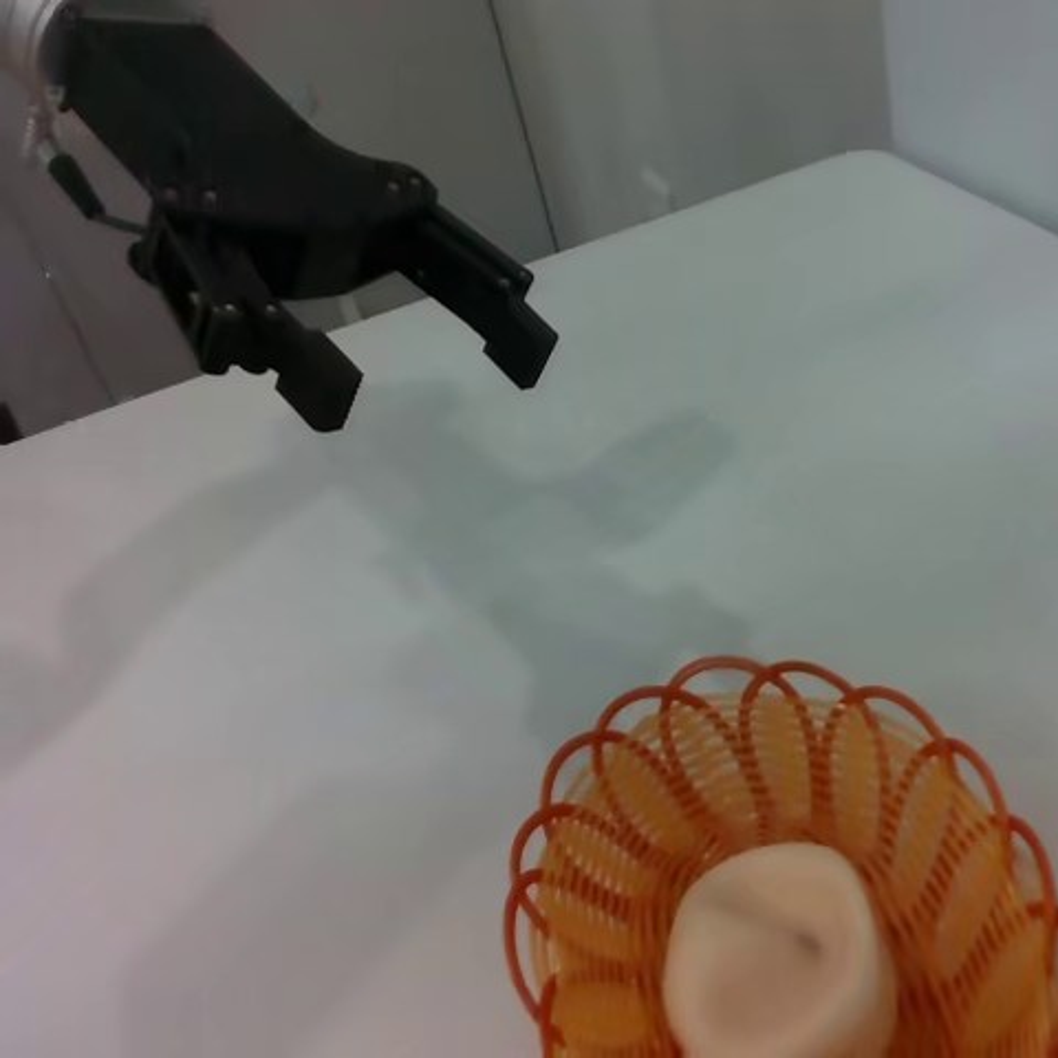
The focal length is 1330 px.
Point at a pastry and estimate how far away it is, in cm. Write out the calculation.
Position in the image: (783, 951)
Edge pixels: (668, 949), (887, 949)
Size in pixels = 887 - 668 = 219 px
Real size: about 5.4 cm
Depth = focal length * real size / size in pixels = 1330 * 5.4 / 219 = 32.8 cm
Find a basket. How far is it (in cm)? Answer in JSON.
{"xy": [962, 893], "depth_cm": 35.3}
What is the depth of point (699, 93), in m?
1.294
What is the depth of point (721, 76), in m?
1.233
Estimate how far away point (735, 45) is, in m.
1.179
